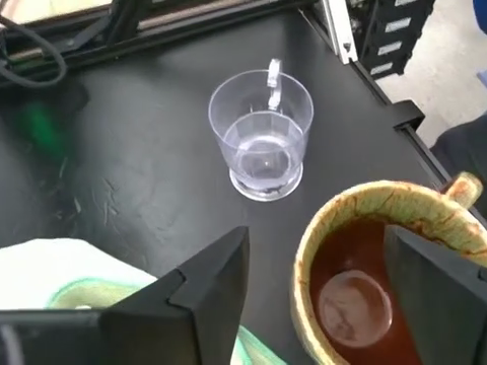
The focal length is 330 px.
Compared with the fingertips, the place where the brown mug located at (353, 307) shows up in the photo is lower.
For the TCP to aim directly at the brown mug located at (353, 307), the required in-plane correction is 1.5 inches to the right and 4.5 inches down.
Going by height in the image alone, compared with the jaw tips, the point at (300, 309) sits lower.
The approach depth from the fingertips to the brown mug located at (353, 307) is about 4.1 inches.
